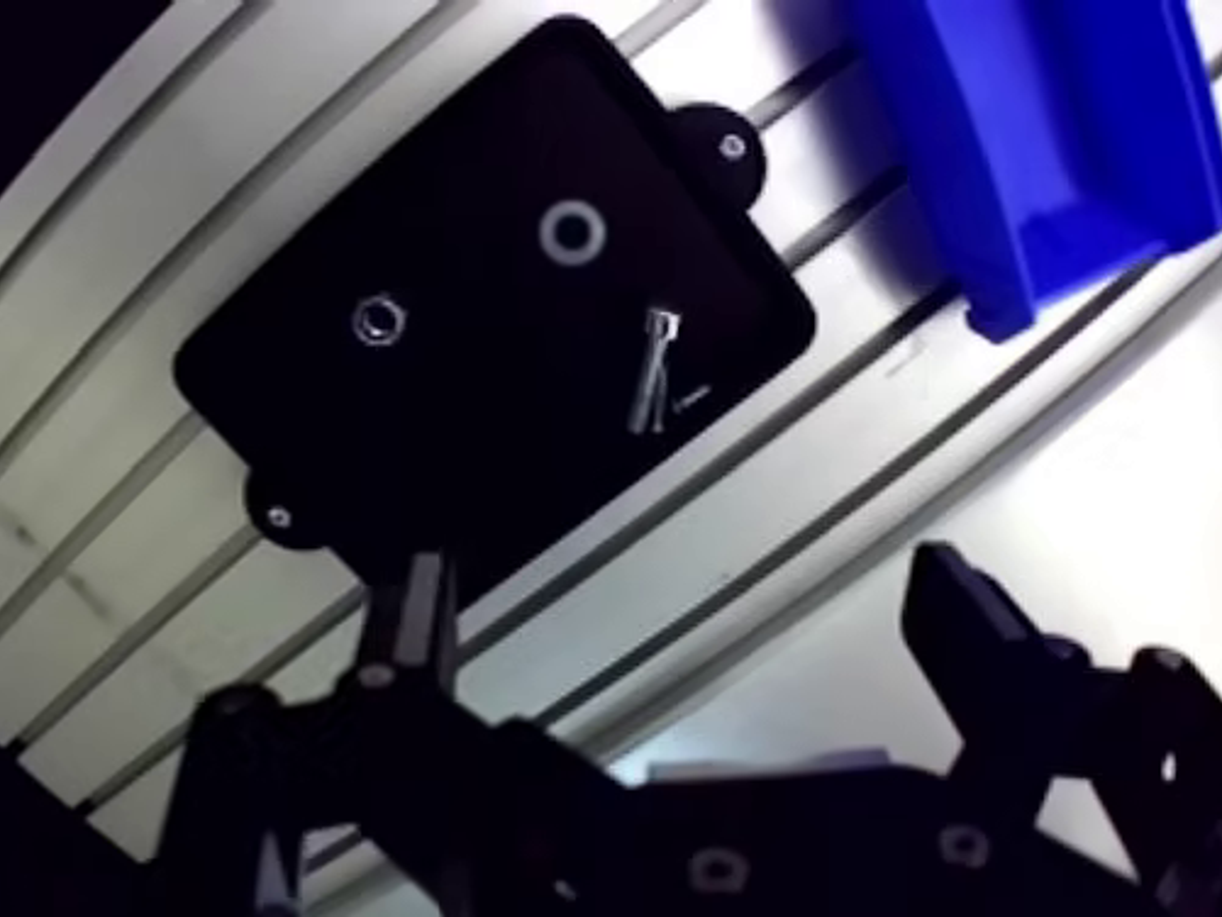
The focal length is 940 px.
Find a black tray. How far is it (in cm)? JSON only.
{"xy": [467, 452], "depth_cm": 35.3}
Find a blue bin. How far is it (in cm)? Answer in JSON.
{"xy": [1030, 125], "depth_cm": 31.2}
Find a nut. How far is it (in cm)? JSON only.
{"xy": [376, 318], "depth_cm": 33.3}
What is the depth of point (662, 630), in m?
0.40
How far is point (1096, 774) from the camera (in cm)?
12.3
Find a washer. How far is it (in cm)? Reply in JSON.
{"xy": [574, 230], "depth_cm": 32.6}
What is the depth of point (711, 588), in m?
0.39
